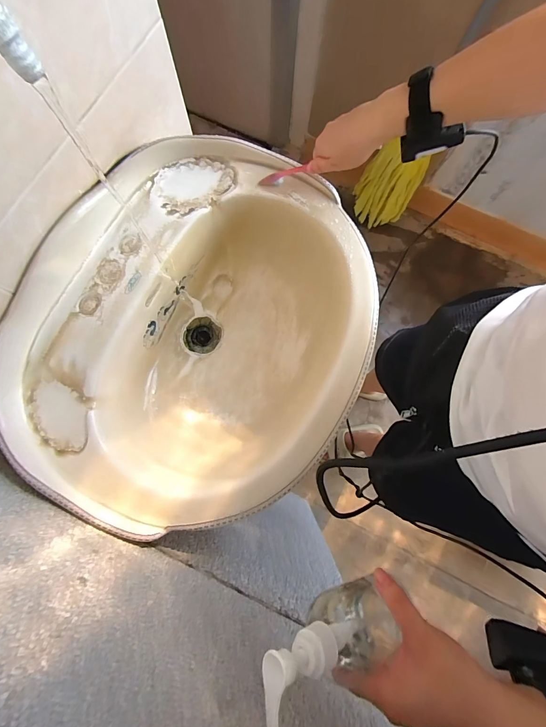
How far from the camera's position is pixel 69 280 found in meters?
0.440

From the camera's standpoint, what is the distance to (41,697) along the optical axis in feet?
0.686

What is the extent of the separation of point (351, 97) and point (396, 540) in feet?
5.123

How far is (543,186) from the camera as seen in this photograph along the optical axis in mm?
1022

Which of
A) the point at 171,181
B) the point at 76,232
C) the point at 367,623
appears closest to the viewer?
the point at 367,623

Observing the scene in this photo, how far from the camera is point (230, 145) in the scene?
1.488 ft

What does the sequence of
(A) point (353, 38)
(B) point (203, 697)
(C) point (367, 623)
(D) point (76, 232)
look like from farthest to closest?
(A) point (353, 38)
(D) point (76, 232)
(C) point (367, 623)
(B) point (203, 697)

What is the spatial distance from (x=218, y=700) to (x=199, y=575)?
0.154m

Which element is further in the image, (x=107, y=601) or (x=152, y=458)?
(x=152, y=458)

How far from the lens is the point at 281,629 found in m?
0.391

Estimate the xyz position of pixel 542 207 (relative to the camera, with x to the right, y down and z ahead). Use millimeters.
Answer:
(948, -556, 1074)

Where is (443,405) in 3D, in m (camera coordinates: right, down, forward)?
(0.209, 0.048, 0.396)

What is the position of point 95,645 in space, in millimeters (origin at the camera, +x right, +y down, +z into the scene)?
(-133, 208, 258)

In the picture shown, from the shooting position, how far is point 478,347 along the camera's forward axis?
14.27 inches

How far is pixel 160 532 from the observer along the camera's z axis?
1.331 ft

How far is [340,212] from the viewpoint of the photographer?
0.465m

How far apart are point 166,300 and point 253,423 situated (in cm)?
24.2

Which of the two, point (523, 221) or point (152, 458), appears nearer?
point (152, 458)

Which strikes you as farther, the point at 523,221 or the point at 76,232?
the point at 523,221

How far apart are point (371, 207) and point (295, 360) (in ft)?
3.085

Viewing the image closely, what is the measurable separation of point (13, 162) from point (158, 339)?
29.0 centimetres

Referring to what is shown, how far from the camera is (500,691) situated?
0.252 metres

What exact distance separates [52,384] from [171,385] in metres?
0.171
